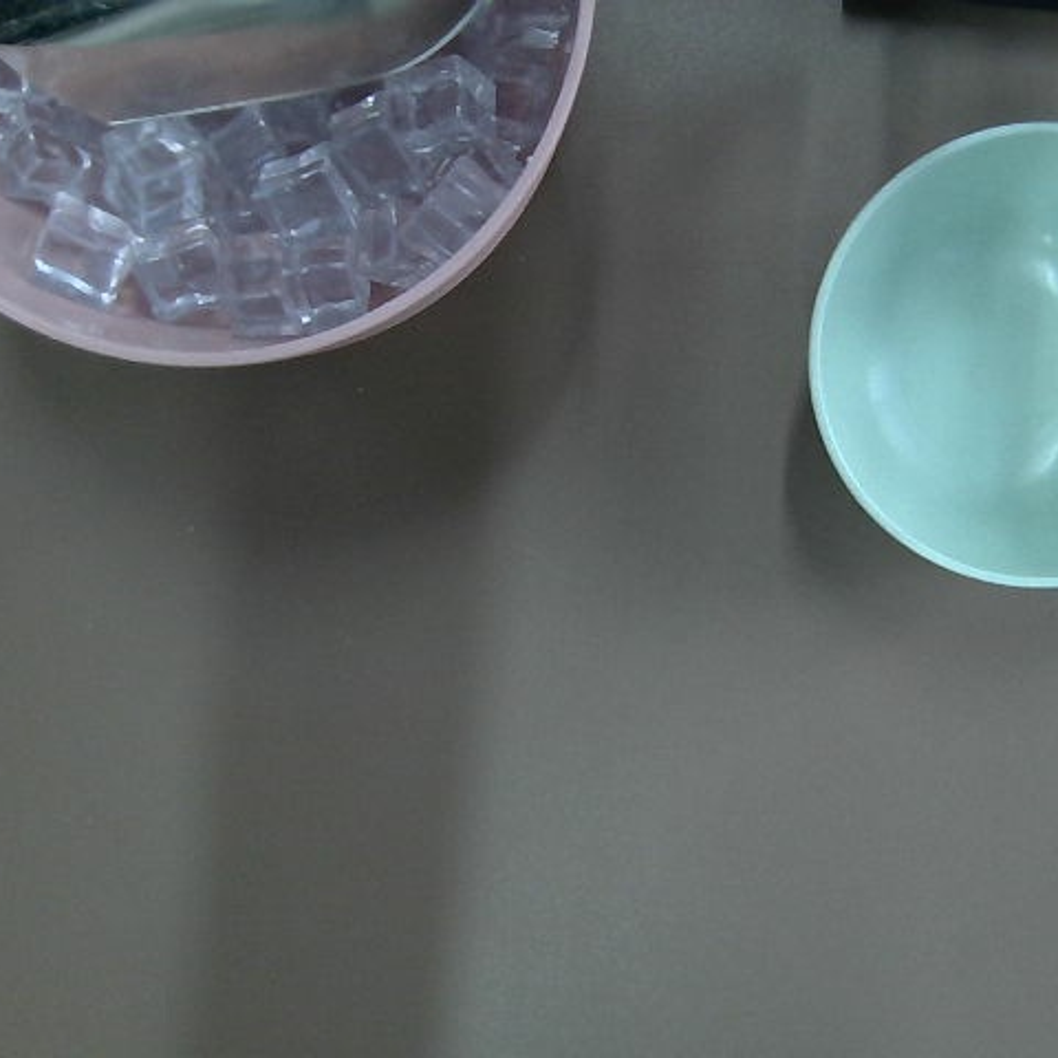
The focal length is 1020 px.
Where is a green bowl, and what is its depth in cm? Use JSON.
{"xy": [1043, 320], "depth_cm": 34.5}
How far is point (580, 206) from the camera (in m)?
0.351
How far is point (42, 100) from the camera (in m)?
0.290
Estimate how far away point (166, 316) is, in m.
0.303
